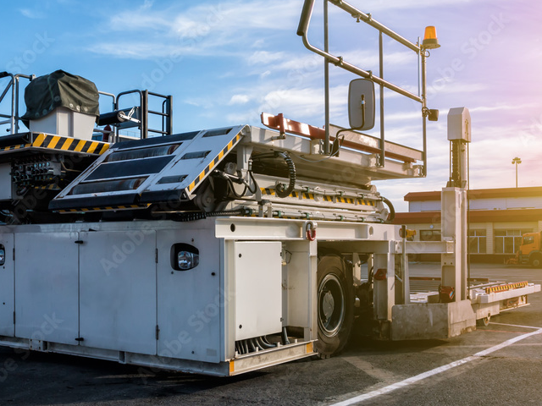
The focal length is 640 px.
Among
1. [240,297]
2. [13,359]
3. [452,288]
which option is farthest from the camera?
[452,288]

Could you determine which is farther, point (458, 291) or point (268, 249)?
point (458, 291)

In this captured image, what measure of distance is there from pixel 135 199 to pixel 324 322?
2750 mm

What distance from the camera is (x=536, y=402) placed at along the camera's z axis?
17.4 ft

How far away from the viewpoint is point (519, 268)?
37584 mm

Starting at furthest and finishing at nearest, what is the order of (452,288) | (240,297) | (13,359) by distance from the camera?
(452,288) → (13,359) → (240,297)

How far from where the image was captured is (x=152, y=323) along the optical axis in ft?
18.4

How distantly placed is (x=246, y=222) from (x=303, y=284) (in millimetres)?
1103

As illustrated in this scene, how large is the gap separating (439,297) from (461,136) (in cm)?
214

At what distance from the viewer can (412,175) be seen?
8.55 m

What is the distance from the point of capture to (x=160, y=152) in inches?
238

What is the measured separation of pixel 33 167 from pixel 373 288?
4.27 metres

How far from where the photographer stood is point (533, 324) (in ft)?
34.5

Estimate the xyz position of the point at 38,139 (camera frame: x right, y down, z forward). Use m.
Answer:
(-2.25, -0.61, 6.04)

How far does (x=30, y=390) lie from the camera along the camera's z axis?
17.6 ft

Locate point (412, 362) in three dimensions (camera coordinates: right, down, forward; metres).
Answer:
(1.52, 1.73, 6.95)

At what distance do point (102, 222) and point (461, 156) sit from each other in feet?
16.4

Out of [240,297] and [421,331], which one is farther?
[421,331]

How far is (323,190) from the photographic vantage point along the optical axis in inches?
287

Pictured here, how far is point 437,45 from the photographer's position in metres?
8.04

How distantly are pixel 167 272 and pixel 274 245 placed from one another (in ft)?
3.49

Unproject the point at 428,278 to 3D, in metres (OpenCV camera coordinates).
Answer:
(3.02, 1.46, 12.37)

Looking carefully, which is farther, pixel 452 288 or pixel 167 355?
pixel 452 288
